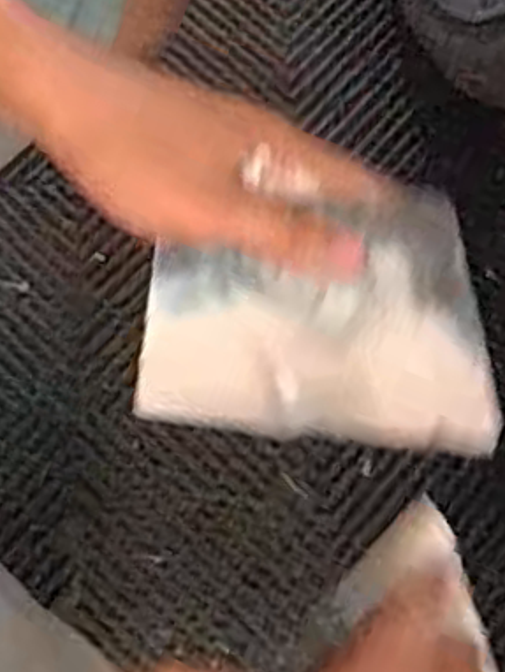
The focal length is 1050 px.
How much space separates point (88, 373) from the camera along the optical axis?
2.982ft

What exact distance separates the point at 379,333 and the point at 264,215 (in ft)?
0.225

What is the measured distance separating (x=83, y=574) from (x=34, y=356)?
0.181 meters

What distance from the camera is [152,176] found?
0.392 m

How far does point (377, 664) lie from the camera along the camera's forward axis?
1.240 ft

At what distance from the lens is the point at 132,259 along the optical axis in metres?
0.917

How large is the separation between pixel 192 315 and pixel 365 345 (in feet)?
0.233

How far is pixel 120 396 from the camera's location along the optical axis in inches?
35.74

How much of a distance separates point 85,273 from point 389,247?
53.9 cm

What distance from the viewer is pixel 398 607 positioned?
1.256ft

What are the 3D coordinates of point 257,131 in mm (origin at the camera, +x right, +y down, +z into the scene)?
(2, -79, 403)

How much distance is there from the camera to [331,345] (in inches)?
17.08

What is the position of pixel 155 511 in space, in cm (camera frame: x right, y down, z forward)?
(-8.0, 13.9, 88.4)

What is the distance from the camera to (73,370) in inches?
35.75

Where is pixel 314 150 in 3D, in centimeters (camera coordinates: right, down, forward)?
(2.4, -7.2, 40.7)

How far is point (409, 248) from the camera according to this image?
41.6 centimetres

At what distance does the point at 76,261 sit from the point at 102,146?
535 mm
